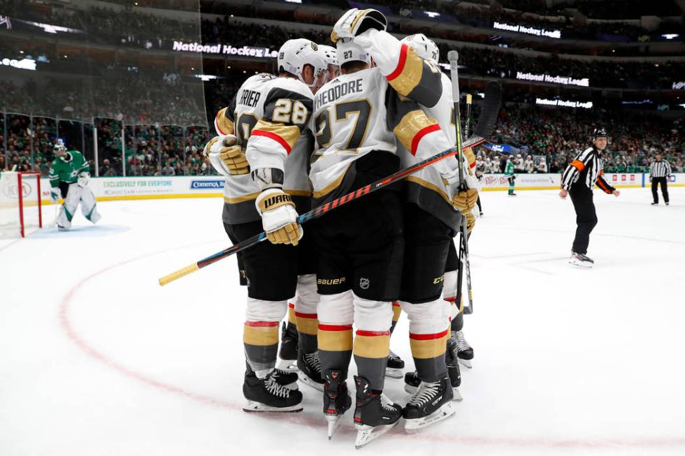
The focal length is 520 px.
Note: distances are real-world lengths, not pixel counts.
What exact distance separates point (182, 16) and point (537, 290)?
457 inches

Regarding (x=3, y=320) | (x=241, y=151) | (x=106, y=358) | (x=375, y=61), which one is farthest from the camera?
(x=3, y=320)

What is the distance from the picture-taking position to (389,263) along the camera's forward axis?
6.24ft

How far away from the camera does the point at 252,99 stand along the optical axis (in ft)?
7.14

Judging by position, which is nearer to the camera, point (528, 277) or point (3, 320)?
point (3, 320)

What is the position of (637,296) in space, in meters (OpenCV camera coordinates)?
(2.30, 0.53, 4.03)

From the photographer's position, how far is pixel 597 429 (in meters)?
1.99

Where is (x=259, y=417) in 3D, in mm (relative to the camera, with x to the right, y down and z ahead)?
(-339, 775, 2113)

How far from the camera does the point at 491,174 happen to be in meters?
17.5

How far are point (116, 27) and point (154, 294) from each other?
10306mm

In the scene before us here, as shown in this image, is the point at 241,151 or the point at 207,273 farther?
the point at 207,273

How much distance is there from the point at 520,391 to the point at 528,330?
3.11 ft

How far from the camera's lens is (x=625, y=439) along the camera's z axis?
75.1 inches

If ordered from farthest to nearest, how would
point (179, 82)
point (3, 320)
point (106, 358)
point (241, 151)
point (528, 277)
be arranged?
1. point (179, 82)
2. point (528, 277)
3. point (3, 320)
4. point (106, 358)
5. point (241, 151)

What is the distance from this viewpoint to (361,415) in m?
1.89

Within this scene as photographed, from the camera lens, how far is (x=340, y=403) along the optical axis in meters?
1.96

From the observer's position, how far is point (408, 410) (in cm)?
199

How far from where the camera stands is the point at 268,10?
25.4 meters

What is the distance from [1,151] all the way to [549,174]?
16.5 metres

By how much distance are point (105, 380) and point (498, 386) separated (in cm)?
185

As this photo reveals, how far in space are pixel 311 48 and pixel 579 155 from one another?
406 cm

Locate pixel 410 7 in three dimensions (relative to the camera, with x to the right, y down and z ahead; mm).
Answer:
(3618, -11725, 27422)

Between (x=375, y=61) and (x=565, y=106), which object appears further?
(x=565, y=106)
